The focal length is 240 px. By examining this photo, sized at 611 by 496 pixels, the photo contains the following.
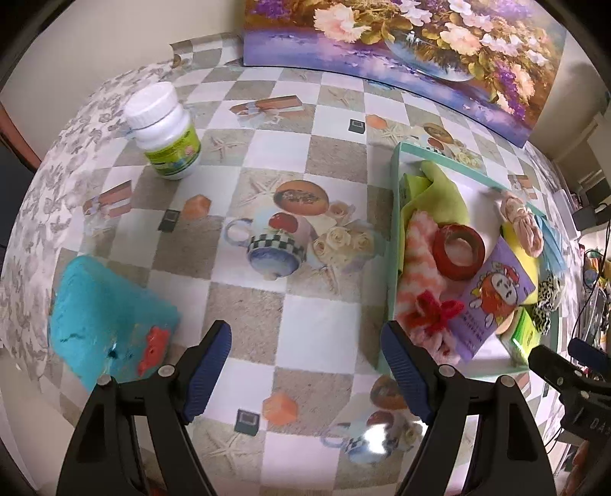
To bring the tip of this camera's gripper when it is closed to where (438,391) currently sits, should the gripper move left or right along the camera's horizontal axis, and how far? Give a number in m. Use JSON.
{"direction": "right", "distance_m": 0.047}

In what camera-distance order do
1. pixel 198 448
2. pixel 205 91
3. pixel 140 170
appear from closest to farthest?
pixel 198 448
pixel 140 170
pixel 205 91

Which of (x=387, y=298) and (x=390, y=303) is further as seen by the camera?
(x=387, y=298)

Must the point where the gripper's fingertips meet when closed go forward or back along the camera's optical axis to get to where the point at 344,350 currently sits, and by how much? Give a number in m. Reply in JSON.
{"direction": "forward", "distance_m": 0.054}

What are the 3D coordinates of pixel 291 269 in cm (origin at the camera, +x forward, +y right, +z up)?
(20.2, -1.1, -0.6)

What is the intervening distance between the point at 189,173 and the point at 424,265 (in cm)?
24.9

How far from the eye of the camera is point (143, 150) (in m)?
0.17

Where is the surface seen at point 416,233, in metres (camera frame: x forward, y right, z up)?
(0.186, 0.097, 0.025)

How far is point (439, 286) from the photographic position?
0.571 feet

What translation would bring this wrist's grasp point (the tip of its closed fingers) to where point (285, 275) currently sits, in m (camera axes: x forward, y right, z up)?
(0.070, -0.016, 0.023)

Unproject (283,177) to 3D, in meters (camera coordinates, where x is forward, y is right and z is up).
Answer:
(0.227, -0.021, 0.086)

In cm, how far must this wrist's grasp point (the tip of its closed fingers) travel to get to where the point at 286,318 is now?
6.2

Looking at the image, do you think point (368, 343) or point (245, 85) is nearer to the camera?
point (368, 343)

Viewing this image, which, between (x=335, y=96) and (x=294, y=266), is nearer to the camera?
(x=294, y=266)

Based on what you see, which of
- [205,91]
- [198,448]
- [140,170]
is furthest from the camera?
[205,91]

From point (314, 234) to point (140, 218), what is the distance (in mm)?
187

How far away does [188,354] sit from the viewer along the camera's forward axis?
3.14 inches

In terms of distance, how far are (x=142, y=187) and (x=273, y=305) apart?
0.21m

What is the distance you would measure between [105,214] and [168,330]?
0.18 metres

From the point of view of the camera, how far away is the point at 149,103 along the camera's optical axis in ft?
0.42

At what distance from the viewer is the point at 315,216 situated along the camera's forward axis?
21.7 centimetres

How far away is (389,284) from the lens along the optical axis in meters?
0.19

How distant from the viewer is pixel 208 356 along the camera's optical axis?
83 mm

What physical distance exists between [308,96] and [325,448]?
0.41 m

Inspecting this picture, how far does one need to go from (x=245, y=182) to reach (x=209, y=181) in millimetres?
41

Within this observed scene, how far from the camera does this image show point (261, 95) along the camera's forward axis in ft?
0.88

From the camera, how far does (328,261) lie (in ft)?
0.68
